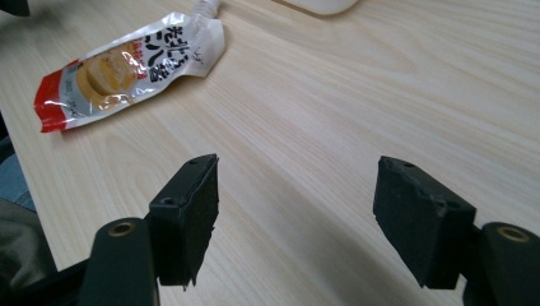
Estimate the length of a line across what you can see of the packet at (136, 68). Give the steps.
Physical size ≈ 16.3 cm
Opposite edges: (38, 116), (222, 28)
Apparent size = sqrt((222 - 38)^2 + (116 - 28)^2) = 204 px
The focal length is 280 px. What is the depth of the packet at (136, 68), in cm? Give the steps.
Distance from the camera = focal length * physical size / apparent size = 280 * 16.3 / 204 = 22.4 cm
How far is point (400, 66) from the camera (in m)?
0.17
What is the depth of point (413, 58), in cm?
17.3
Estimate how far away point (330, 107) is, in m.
0.17
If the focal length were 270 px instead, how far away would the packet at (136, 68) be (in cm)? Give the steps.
Distance from the camera = focal length * physical size / apparent size = 270 * 16.3 / 204 = 21.6 cm
